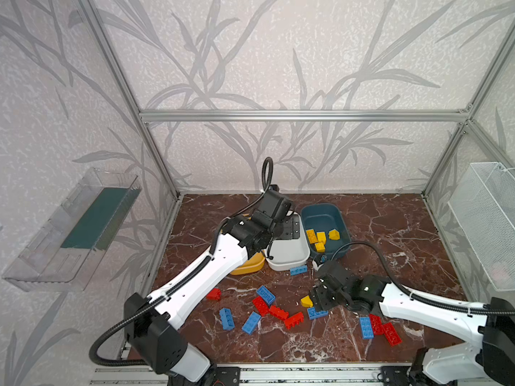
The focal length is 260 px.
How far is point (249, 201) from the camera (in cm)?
120.7
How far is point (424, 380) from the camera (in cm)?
64.5
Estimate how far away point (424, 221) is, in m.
1.136
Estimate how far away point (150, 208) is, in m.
1.080
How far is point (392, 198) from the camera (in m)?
1.215
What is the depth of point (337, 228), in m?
1.085
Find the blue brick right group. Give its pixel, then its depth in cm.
(366, 326), 83.9 cm
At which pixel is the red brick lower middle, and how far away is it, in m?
(293, 321), 0.839 m
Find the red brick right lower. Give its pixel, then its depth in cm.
(392, 337), 81.3 cm
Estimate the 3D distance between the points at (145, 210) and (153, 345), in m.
0.768
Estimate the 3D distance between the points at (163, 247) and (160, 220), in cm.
14.7
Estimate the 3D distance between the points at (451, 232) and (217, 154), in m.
1.036
